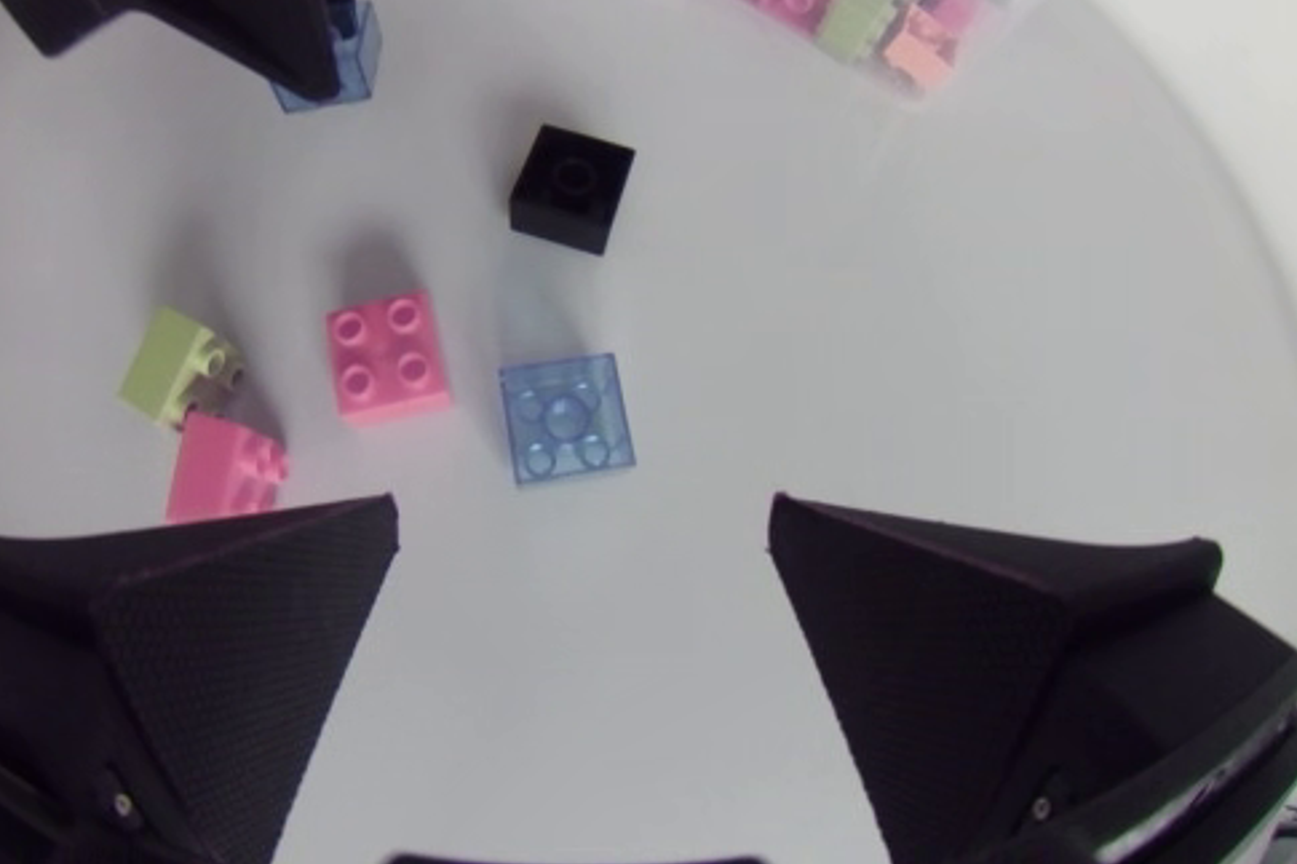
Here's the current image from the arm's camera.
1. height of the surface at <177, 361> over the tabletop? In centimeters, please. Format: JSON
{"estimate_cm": 3}
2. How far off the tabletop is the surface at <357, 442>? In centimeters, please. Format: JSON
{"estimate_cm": 0}
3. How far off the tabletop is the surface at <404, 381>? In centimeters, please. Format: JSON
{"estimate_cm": 2}
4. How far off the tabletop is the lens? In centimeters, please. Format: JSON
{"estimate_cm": 18}
